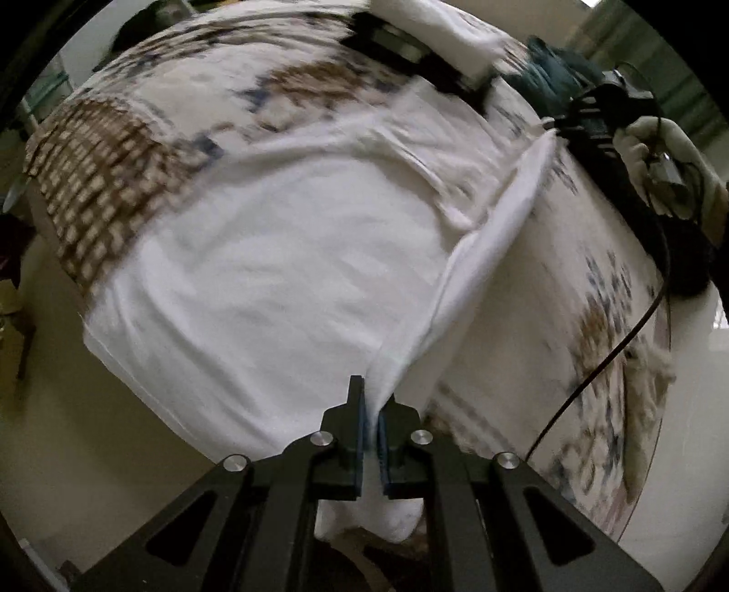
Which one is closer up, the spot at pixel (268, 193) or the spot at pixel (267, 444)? The spot at pixel (267, 444).
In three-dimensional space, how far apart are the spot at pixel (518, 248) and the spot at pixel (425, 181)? 150 mm.
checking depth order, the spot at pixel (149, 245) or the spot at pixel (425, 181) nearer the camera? The spot at pixel (149, 245).
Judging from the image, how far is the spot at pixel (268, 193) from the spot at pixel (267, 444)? 215 mm.
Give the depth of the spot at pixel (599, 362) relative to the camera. 305 mm.
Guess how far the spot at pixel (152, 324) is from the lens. 178 mm.
